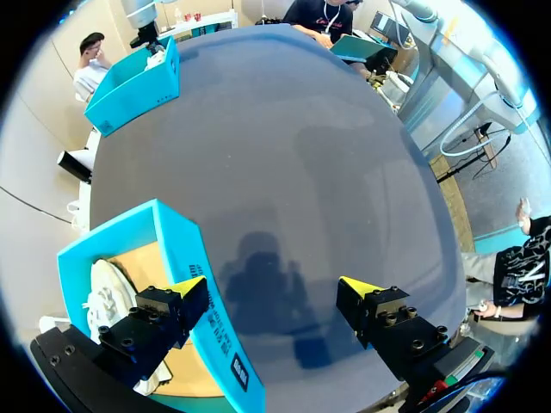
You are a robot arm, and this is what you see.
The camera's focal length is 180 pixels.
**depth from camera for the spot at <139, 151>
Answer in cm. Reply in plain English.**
The spot at <139, 151> appears at a camera distance of 35.8 centimeters.

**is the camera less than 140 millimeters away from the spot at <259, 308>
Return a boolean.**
false

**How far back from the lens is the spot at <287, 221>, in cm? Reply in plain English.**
From the lens, the spot at <287, 221> is about 32.7 centimeters away.

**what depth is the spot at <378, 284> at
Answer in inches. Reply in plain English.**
The range from the camera to the spot at <378, 284> is 11.8 inches.

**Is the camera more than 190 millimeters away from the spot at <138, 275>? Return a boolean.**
true

